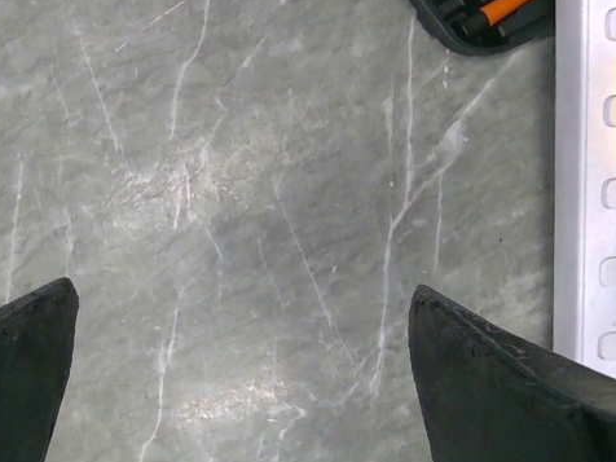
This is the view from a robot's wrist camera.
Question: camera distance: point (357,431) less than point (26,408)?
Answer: nope

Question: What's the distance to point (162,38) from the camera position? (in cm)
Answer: 32.9 cm

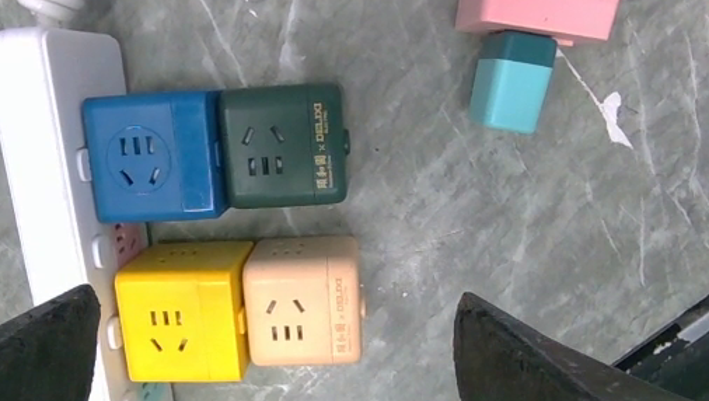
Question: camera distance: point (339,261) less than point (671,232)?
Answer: yep

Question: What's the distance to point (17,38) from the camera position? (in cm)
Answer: 24.4 cm

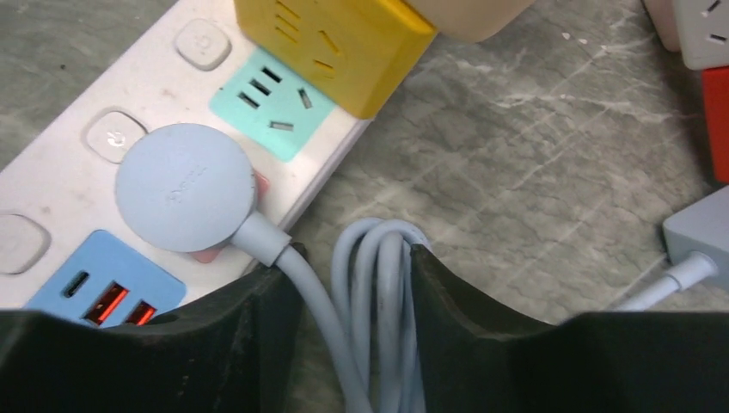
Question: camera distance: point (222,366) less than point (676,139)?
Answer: yep

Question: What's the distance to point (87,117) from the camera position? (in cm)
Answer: 11.7 cm

